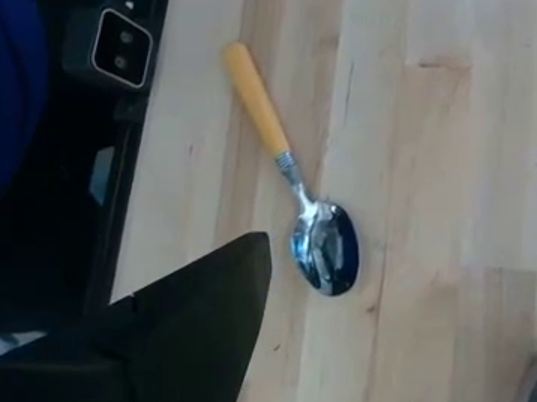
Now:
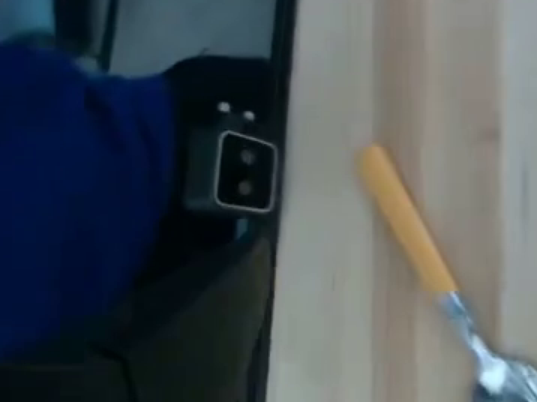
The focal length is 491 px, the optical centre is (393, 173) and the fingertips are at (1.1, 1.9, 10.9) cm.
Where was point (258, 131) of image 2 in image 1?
[137, 20]
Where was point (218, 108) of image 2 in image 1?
out of view
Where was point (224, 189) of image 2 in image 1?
[101, 59]
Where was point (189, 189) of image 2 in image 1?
[67, 56]
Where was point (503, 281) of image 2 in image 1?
[326, 145]
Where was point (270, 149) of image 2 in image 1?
[147, 37]
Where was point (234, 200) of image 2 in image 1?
[111, 68]
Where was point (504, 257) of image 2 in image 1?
[329, 129]
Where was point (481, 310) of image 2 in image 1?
[306, 166]
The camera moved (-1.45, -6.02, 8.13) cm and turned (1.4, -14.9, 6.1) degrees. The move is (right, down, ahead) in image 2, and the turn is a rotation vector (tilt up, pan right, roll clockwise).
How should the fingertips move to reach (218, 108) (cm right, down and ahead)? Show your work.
Same point in image 1: out of view, so can't triangulate
Depth ≈ 29.0 cm
Right of the camera = (x − centre x) × depth ÷ focal length = (218 − 393) × 29.0 ÷ 491 = -10.3 cm
Down from the camera = (y − centre y) × depth ÷ focal length = (108 − 173) × 29.0 ÷ 491 = -3.8 cm
From the fingertips = (right, down, depth) − fingertips = (-10.3, -3.8, 29.0) − (1.1, 1.9, 10.9) = (-11.4, -5.7, 18.1) cm
Would closing now pinch that exact spot? no
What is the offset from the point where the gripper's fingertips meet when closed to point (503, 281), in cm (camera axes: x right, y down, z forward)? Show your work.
Same point in image 1: (326, 145)
Lens distortion: small
Corrected for the turn = (326, 145) rotated by (-1.4, 14.9, -6.1) degrees = (452, 158)
Disparity in y = 158 − 281 = -123 px
Pixels from centre = 158 − 173 = -15 px
Depth = (focal length × move down − pixels from centre × move ahead) ÷ disparity = (491 × (-6.02) − (-15) × 8.13) ÷ (-123) = (-2955.82 − (-121.95)) ÷ (-123) = -2833.87 ÷ (-123) = 23.0 cm
Right of the camera = (x − centre x) × depth ÷ focal length = (503 − 393) × 23.0 ÷ 491 = 5.2 cm
Down from the camera = (y − centre y) × depth ÷ focal length = (281 − 173) × 23.0 ÷ 491 = 5.1 cm
From the fingertips = (right, down, depth) − fingertips = (5.2, 5.1, 23.0) − (1.1, 1.9, 10.9) = (4.1, 3.2, 12.1) cm
Would closing now pinch that exact spot? no
